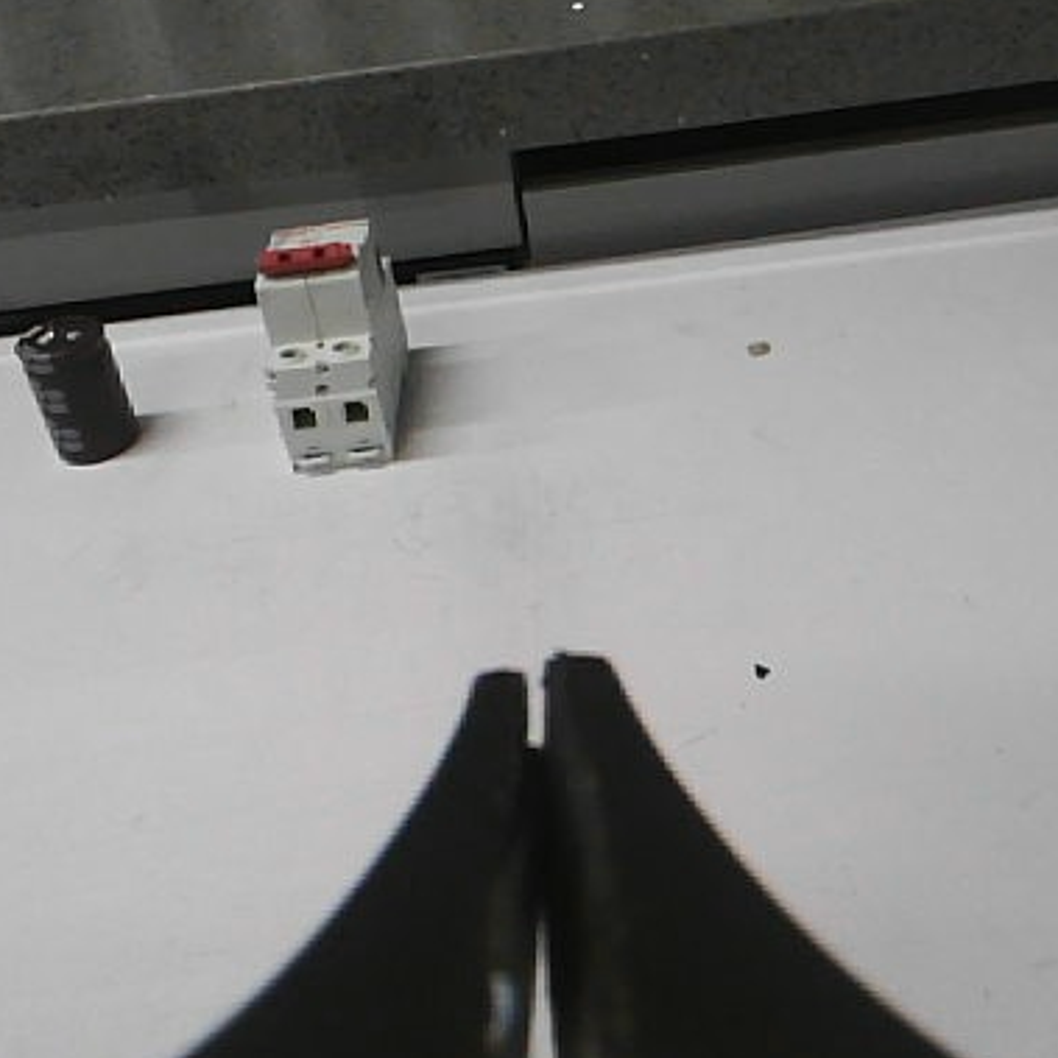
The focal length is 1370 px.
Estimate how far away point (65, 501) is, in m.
0.47
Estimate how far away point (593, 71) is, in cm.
51.5
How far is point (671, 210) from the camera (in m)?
0.56
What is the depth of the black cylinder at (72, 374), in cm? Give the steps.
True size ~ 5.2 cm
Endpoints: (51, 319), (106, 459)
Apparent size = sqrt((106 - 51)**2 + (459 - 319)**2) = 150 px
Depth = focal length * true size / apparent size = 1370 * 5.2 / 150 = 47.5 cm
